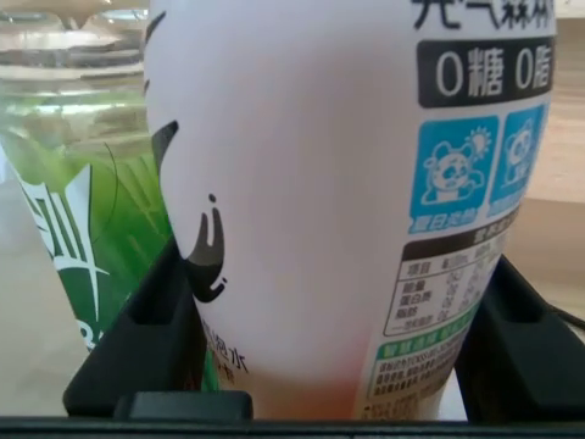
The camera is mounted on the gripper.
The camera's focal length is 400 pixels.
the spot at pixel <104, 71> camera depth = 3.5 in
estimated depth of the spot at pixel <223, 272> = 2.7 in
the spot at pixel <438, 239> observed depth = 2.4 in
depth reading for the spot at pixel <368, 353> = 2.8 in
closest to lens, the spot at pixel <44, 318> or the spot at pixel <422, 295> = The spot at pixel <422, 295>
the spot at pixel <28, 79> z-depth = 3.5 in
